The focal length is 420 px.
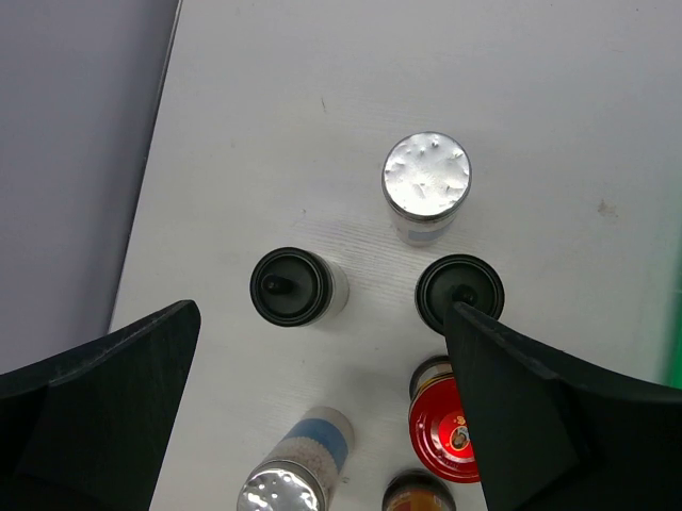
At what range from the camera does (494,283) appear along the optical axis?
29.2 cm

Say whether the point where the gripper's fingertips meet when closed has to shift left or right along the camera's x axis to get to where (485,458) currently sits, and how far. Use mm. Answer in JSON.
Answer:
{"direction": "right", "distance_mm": 45}

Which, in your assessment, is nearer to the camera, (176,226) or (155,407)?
(155,407)

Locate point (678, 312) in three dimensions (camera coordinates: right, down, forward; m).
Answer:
(0.304, 0.045, 0.366)

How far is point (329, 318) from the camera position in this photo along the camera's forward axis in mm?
412

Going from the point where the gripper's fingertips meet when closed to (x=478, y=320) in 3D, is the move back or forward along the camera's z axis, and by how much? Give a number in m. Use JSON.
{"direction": "back", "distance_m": 0.030}

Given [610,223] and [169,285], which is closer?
[610,223]

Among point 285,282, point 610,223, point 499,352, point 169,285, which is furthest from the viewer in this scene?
point 169,285

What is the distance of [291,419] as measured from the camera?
416 mm

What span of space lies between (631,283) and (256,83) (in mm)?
427

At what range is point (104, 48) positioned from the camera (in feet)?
1.402

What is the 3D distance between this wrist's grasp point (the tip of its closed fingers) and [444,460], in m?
0.171

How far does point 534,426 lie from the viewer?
0.082 m

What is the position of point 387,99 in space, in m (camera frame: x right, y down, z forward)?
(0.052, -0.169, 0.431)

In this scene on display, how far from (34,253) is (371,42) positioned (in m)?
0.399

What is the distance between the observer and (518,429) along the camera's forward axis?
90 millimetres

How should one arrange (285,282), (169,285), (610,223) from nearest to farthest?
(285,282), (610,223), (169,285)

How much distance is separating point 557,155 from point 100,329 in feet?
1.700

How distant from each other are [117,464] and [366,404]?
331mm

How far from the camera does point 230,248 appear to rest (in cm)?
44.5

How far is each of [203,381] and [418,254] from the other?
0.849 ft

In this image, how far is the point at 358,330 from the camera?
41.3cm

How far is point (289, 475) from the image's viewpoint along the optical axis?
10.46 inches

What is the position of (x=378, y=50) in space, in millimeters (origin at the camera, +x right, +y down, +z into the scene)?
(44, -225, 438)

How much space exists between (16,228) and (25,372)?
0.366 m

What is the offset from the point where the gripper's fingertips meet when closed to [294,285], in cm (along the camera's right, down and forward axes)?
(-2.6, 0.1, 16.7)

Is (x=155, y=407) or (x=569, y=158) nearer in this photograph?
(x=155, y=407)
